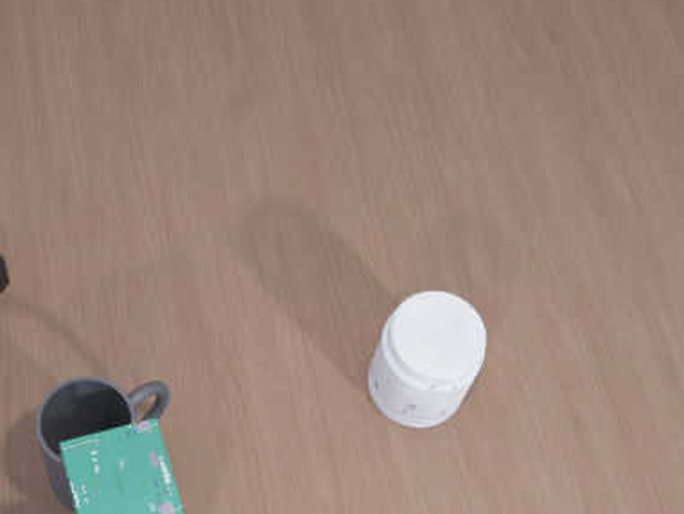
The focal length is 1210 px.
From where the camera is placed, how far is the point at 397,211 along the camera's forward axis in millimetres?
1057

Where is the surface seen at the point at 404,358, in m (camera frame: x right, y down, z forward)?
(0.045, 0.074, 0.881)

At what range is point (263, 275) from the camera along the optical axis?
1.009 meters

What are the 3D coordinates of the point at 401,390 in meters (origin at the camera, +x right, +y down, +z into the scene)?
(0.044, 0.100, 0.908)

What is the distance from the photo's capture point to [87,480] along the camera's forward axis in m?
0.724

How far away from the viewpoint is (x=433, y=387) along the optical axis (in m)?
0.891

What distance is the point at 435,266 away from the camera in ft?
3.395

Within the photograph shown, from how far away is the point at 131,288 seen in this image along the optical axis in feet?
3.242

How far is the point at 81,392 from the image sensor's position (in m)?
0.848

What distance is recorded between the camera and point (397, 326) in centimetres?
89.2

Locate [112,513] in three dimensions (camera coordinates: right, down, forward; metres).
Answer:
(-0.138, 0.153, 0.717)

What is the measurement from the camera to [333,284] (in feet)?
3.326
